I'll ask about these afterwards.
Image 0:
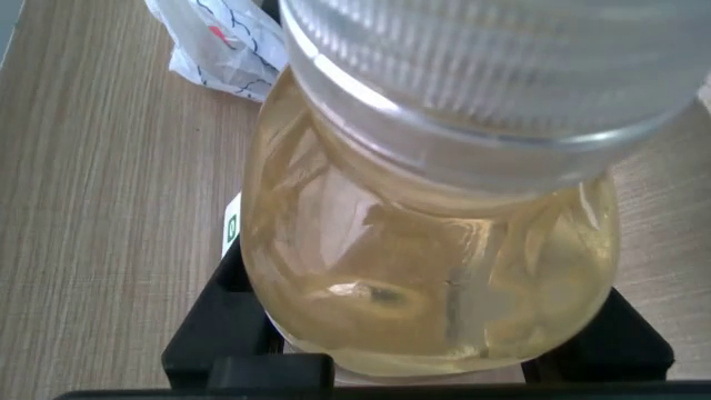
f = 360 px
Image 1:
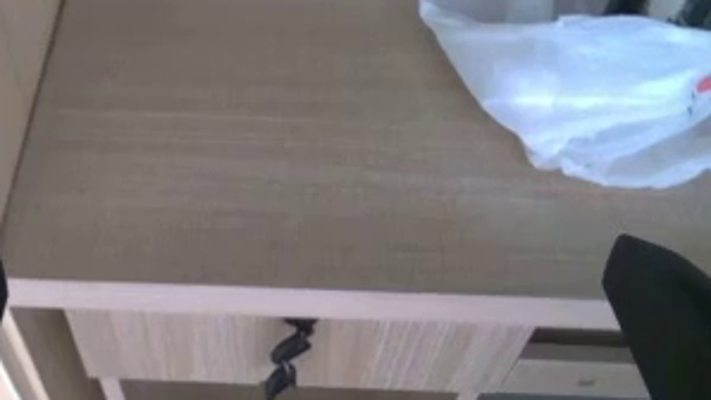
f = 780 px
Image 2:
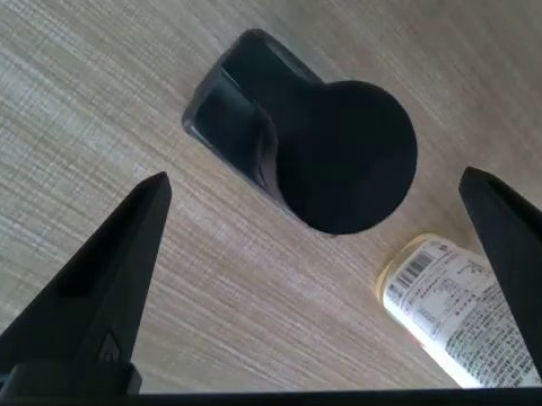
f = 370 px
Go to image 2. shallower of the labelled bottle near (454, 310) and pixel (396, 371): the labelled bottle near (454, 310)
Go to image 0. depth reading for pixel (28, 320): 197 mm
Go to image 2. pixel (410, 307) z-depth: 204 mm
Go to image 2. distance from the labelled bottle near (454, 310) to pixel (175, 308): 149 mm
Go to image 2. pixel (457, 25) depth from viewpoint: 213 mm
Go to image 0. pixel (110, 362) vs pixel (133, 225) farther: pixel (133, 225)
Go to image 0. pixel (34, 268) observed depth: 207 mm
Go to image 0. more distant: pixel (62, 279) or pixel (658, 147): pixel (658, 147)
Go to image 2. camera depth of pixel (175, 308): 213 mm
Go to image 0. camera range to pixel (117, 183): 249 mm
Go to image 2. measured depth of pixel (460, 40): 215 mm
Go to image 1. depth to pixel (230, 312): 435 mm
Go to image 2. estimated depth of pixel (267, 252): 217 mm
